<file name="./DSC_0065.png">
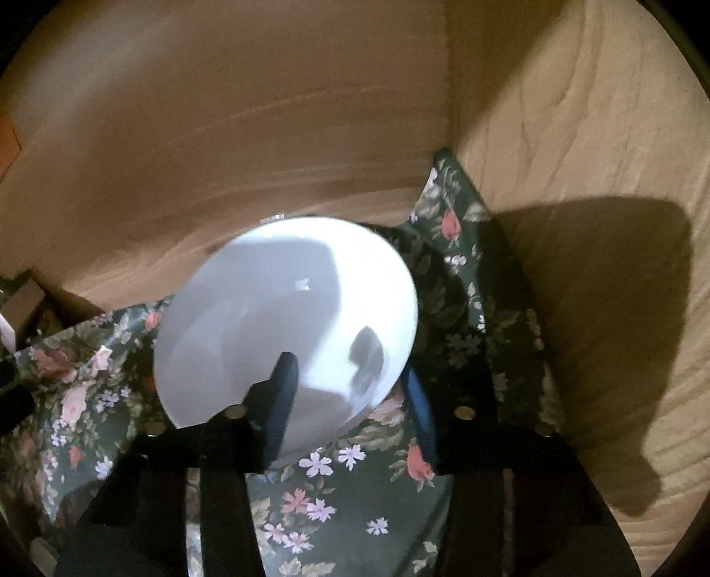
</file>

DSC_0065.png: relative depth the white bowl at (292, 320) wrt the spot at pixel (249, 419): 10 cm.
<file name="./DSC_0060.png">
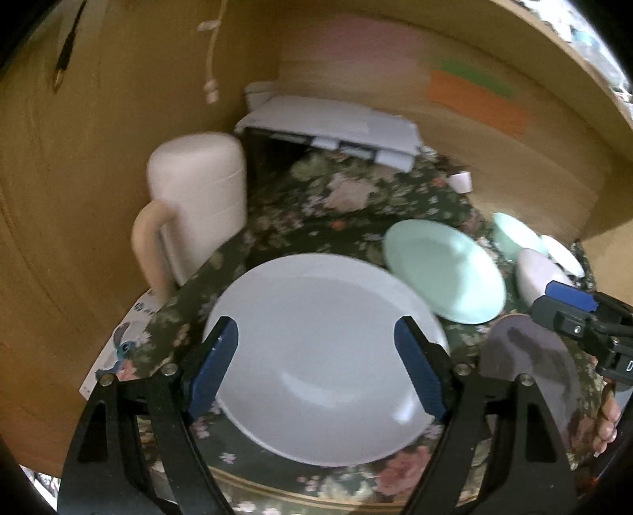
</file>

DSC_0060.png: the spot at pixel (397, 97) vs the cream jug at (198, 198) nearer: The cream jug at (198, 198).
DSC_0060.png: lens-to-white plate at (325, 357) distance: 18 cm.
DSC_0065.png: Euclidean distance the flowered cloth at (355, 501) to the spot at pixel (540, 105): 19 cm.
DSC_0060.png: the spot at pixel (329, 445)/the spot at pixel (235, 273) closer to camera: The spot at pixel (329, 445).
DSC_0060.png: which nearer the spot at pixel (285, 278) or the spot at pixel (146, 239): The spot at pixel (146, 239).
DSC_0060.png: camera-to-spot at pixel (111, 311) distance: 15 cm.
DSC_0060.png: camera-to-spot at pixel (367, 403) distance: 15 cm.
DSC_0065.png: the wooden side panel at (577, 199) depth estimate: 7 cm.
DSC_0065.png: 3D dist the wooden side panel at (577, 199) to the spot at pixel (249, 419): 13 cm.
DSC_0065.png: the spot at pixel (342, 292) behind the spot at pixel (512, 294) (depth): 6 cm.
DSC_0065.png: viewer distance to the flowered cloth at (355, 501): 10 cm.
